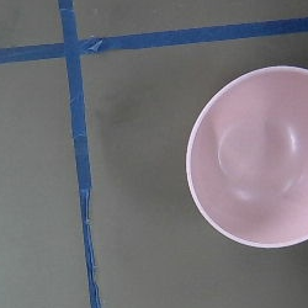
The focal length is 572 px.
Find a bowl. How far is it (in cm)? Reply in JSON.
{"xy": [277, 157], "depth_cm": 42.4}
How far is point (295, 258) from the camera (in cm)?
45.1
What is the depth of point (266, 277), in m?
0.453
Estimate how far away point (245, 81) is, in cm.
37.9
